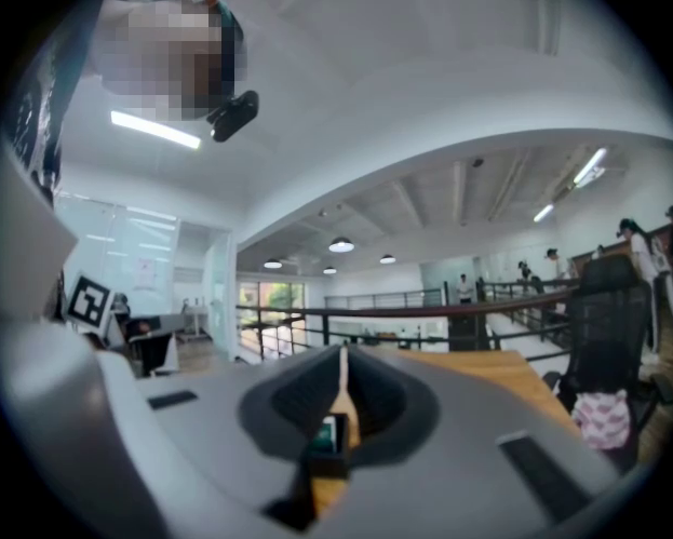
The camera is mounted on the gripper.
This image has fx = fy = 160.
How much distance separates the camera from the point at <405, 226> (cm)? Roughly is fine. Roughly 610 cm.
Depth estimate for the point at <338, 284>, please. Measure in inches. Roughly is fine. Roughly 324 in.
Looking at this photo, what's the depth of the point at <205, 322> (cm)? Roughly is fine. Roughly 393 cm.
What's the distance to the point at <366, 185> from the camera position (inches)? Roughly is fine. Roughly 58 in.
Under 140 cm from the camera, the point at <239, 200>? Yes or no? No.
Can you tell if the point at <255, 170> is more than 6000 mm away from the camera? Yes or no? No.
